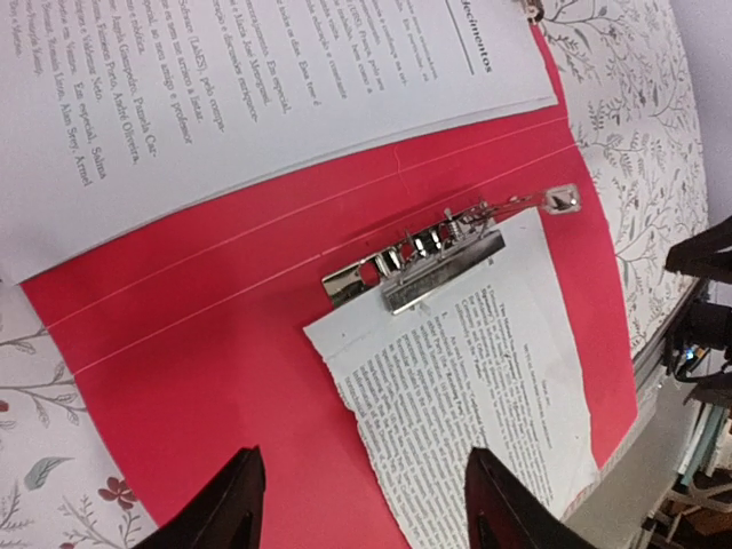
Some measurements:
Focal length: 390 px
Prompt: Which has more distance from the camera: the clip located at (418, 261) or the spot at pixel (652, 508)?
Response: The spot at pixel (652, 508) lies farther out.

